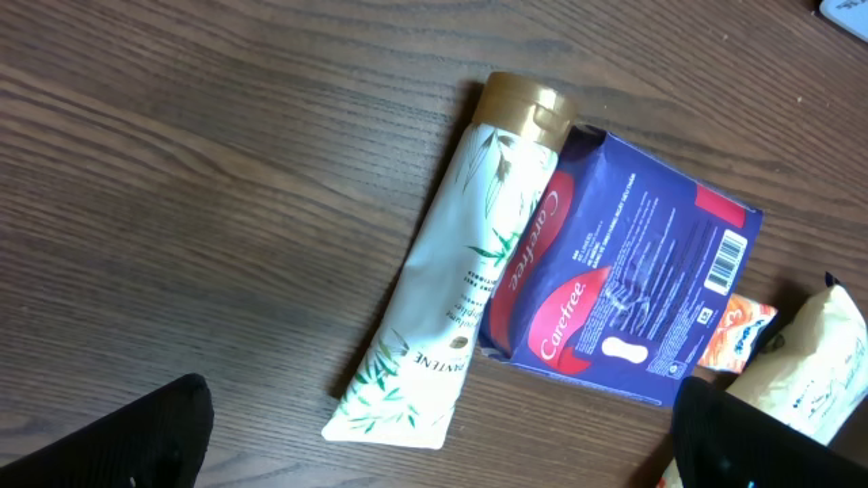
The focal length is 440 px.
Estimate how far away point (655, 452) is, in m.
0.324
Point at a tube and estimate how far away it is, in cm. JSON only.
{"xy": [396, 407], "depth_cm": 23.3}
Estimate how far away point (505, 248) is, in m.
0.209
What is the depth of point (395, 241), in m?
0.245
